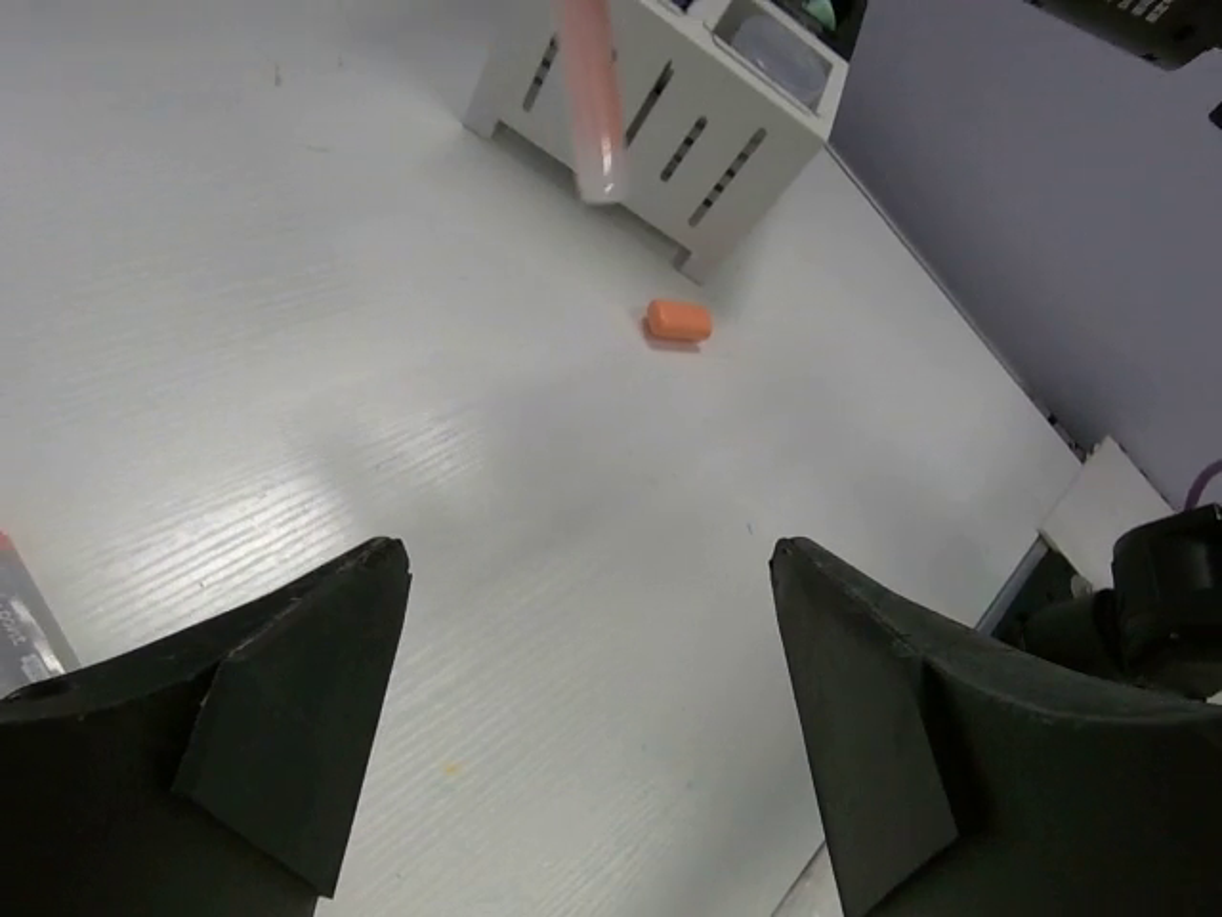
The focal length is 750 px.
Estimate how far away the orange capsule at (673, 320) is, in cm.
49.6
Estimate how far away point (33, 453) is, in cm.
28.0
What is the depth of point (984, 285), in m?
0.701
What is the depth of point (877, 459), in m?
0.516
